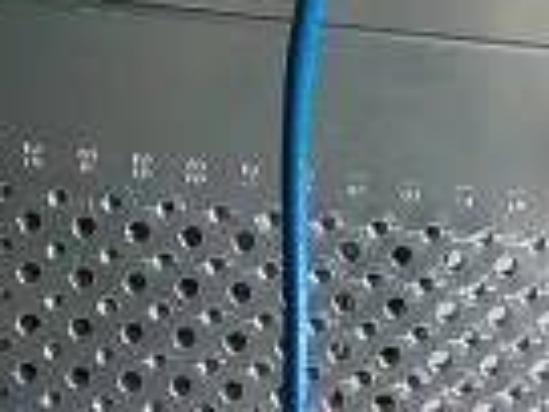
The distance from the camera to the spot at (450,115) comes out to 18 inches.
The distance from the camera to the spot at (401,369) comes out to 18 inches.
The distance from the camera to the spot at (139,86) comes out to 18 inches.
The distance from the camera to the spot at (490,385) comes out to 18 inches.
The distance from the camera to the spot at (155,409) comes out to 19 inches.
The distance from the camera to the spot at (163,409) comes out to 19 inches.
The camera is separated from the spot at (240,58) by 17 inches.
A straight line from the spot at (163,409) to the spot at (401,369) would be 4 inches long.
